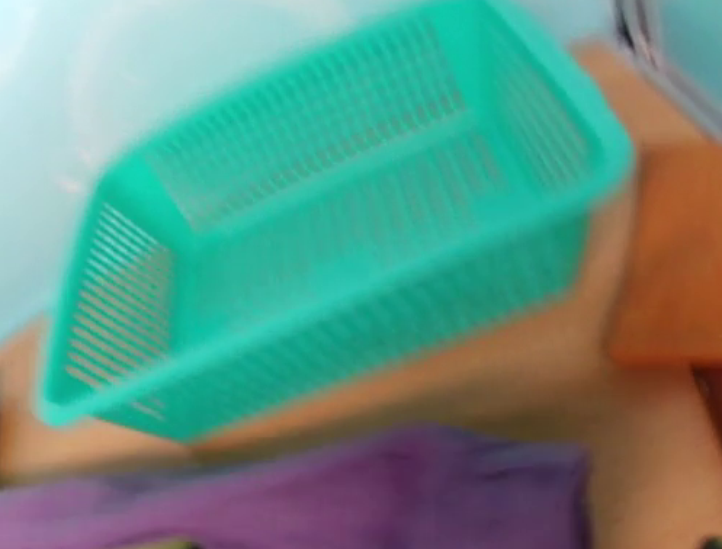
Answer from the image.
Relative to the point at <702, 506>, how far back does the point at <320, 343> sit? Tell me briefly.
Something like 2.9 inches.

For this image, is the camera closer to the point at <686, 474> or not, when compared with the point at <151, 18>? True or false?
True.

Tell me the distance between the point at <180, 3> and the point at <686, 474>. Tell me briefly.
~19.0 inches

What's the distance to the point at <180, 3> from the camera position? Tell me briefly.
Maybe 17.7 inches.

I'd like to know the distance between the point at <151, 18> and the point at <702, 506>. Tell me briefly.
Somewhere around 20.1 inches.

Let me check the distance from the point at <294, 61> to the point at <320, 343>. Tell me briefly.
Best guess: 9.4 inches.

